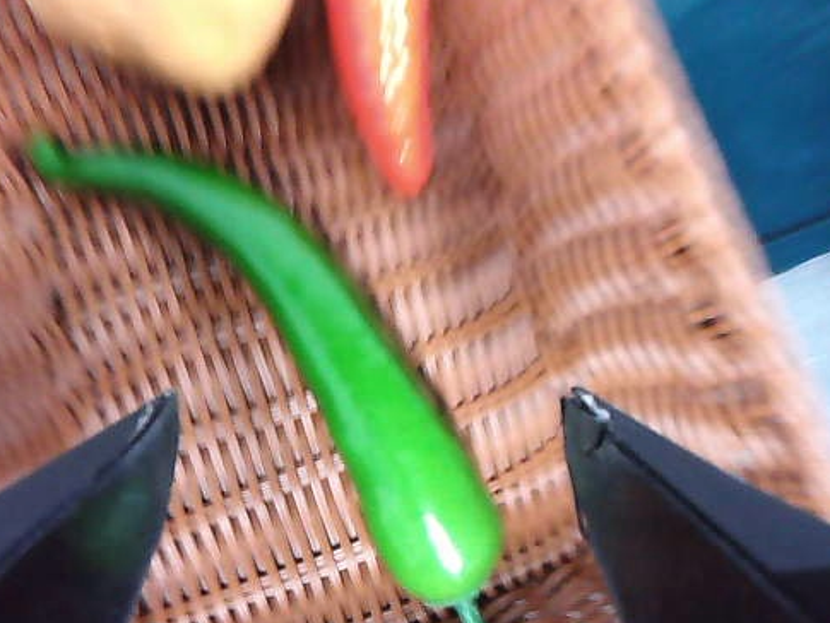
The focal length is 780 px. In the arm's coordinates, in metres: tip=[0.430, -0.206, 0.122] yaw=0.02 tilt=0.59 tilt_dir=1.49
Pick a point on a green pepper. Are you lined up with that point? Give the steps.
Green pepper: pixel (329, 329)
Where the gripper would land: (357, 423)
Error right in the image ~ -0.007 m
Error up in the image ~ 0.024 m
Image right, in the arm's axes = (cos(yaw), sin(yaw)) = (cos(0.02), sin(0.02)) = (1.000, 0.020)
Image up, in the arm's axes = (-sin(yaw), cos(yaw)) = (-0.020, 1.000)
Move = error right * image right + error up * image up = -0.007 * (1.000, 0.020) + 0.024 * (-0.020, 1.000) = (-0.007, 0.024) m
Goal = tip + move = (0.430, -0.206) + (-0.007, 0.024) = (0.423, -0.182) m
Length of the move = sqrt((-0.007)**2 + 0.024**2) = 0.025 m
Lined up (within 0.02 m)? 0.025 >= 0.02, so no
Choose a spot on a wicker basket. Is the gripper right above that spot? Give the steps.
Wicker basket: pixel (618, 261)
Where the gripper would land: (357, 423)
Error right in the image ~ 0.068 m
Error up in the image ~ 0.041 m
Image right, in the arm's axes = (cos(yaw), sin(yaw)) = (cos(0.02), sin(0.02)) = (1.000, 0.020)
Image up, in the arm's axes = (-sin(yaw), cos(yaw)) = (-0.020, 1.000)
Move = error right * image right + error up * image up = 0.068 * (1.000, 0.020) + 0.041 * (-0.020, 1.000) = (0.067, 0.042) m
Goal = tip + move = (0.430, -0.206) + (0.067, 0.042) = (0.497, -0.164) m
Length of the move = sqrt(0.067**2 + 0.042**2) = 0.079 m
Lined up (within 0.02 m)? 0.079 >= 0.02, so no
